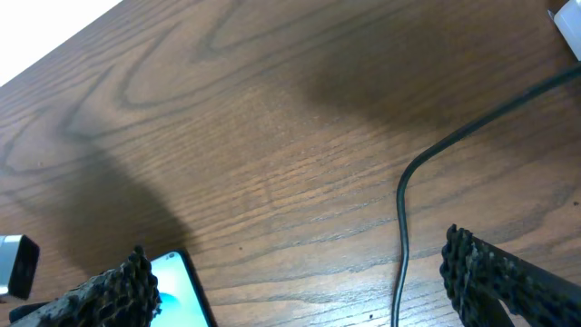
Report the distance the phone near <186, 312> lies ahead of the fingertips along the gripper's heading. 10.3 centimetres
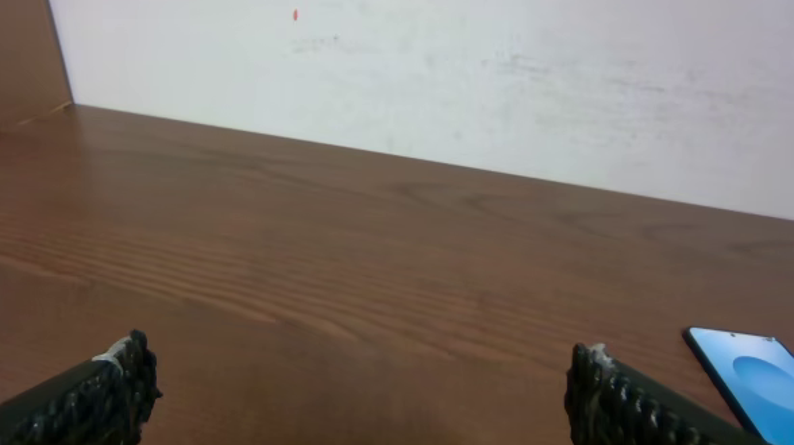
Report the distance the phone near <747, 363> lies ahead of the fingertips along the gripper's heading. 17.8 centimetres
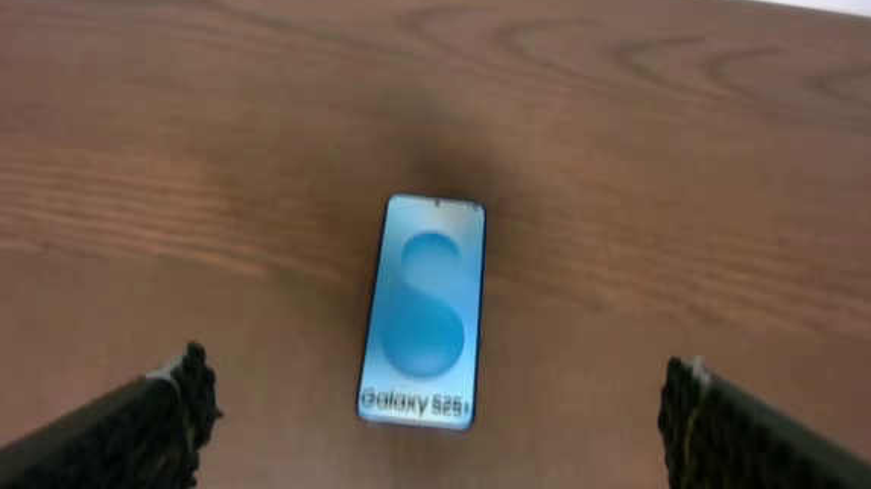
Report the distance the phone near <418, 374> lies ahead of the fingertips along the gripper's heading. 16.8 centimetres
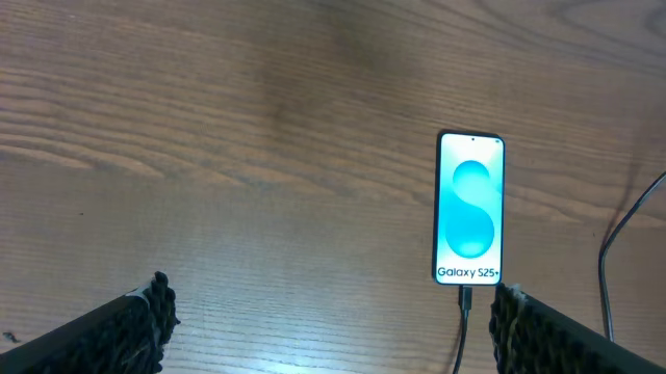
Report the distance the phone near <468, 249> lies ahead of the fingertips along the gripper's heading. 21.5 centimetres
